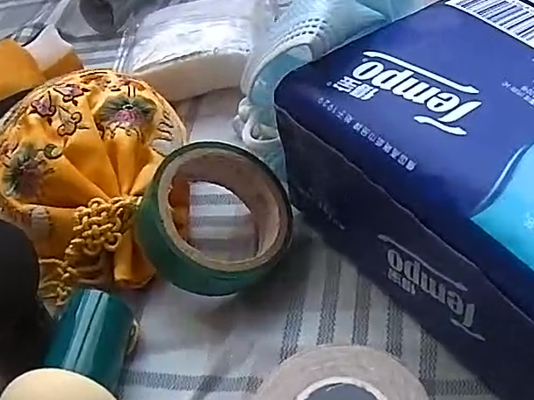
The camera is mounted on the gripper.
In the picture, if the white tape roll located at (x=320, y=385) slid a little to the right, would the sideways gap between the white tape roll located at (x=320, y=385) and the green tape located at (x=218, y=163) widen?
yes
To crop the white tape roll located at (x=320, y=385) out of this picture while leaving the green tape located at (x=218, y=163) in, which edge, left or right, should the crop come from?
right
